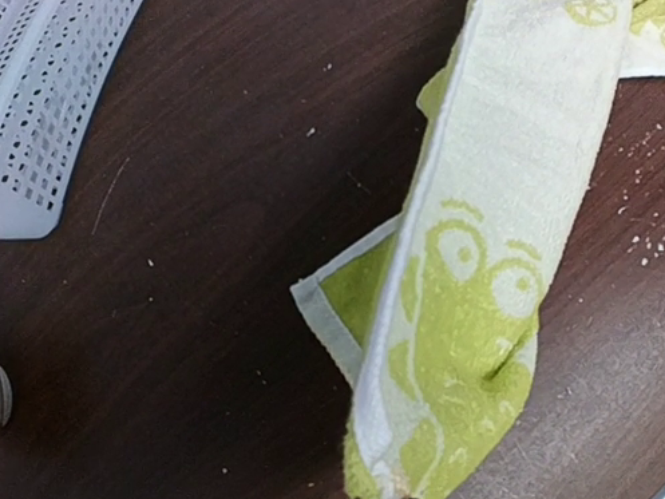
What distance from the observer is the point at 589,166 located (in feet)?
0.68

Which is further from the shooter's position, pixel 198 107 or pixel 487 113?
pixel 198 107

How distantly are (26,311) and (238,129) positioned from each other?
19.5cm

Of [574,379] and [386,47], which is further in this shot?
[386,47]

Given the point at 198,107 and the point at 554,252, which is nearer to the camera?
the point at 554,252

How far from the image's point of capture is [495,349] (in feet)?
0.60

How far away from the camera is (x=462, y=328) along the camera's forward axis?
0.18 meters

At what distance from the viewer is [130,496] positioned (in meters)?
0.22

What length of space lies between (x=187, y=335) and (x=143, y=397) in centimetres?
4.7

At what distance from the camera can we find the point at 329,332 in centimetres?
22.1

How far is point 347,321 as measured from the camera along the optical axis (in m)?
0.22

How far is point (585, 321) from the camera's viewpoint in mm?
205

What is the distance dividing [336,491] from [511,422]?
0.10m

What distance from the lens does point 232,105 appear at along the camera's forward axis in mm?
273

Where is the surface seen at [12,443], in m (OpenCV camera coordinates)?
(-0.233, 0.130, 0.247)

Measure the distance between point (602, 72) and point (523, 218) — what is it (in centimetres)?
10.7

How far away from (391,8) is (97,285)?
26.1 cm

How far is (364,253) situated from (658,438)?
0.19 m

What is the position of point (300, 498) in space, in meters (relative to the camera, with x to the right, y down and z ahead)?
(-0.019, 0.128, 0.209)

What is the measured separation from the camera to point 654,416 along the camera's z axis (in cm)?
18.4

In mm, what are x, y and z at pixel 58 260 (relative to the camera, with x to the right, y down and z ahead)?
(-188, 4, 271)
